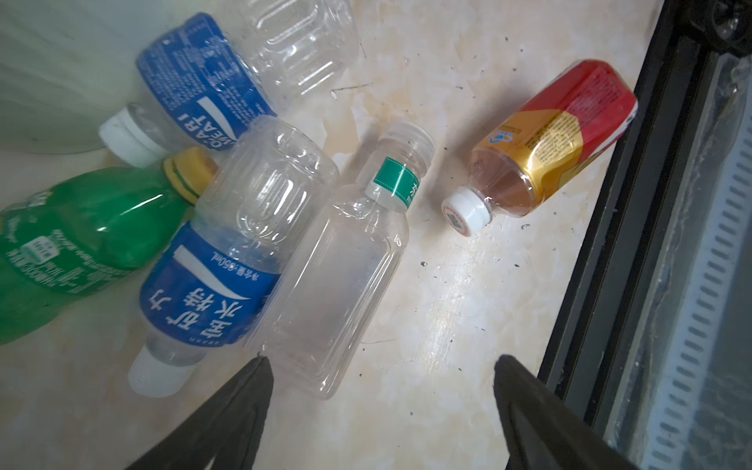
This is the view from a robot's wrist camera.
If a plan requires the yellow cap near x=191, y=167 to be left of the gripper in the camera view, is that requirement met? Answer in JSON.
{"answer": "yes"}
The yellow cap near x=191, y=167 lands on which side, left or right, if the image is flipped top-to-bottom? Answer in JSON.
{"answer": "left"}
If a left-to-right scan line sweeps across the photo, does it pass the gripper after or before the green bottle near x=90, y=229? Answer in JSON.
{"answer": "after"}
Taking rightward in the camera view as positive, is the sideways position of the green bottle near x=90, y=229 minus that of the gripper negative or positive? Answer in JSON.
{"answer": "negative"}
